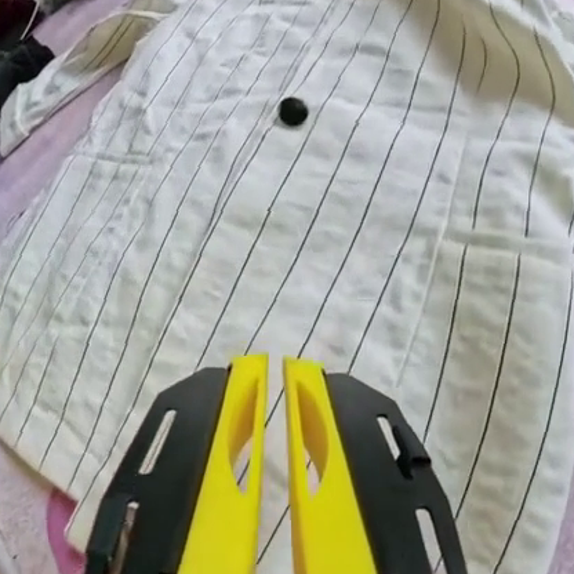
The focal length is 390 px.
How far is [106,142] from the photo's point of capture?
0.333 meters

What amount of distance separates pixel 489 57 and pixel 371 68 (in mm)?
91

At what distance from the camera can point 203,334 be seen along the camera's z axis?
225mm

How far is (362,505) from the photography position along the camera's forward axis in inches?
2.64

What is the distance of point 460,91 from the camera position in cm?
24.5

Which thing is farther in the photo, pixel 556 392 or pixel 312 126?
pixel 312 126

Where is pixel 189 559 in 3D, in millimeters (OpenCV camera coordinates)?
(-17, 46, 54)

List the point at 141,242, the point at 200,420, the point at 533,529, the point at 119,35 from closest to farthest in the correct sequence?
the point at 200,420, the point at 533,529, the point at 141,242, the point at 119,35

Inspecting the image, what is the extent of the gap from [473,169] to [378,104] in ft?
0.306

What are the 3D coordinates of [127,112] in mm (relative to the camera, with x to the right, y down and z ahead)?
(-150, -173, 341)

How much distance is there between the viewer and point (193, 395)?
0.310ft

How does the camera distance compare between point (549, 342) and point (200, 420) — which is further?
point (549, 342)

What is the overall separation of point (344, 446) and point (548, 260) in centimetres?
15.8

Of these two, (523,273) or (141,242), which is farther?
(141,242)

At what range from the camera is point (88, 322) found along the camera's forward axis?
248mm

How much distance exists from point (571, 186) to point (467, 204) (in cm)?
6.4

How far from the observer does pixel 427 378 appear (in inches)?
7.30

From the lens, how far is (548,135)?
19.9cm

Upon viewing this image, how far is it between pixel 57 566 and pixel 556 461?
12.50 inches

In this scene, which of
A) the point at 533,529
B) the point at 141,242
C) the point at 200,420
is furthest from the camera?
the point at 141,242

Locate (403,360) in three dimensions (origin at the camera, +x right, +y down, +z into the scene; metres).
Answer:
(0.060, 0.036, 0.191)

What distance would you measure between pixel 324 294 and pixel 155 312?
0.108 metres

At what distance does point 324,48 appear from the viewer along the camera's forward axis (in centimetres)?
31.5
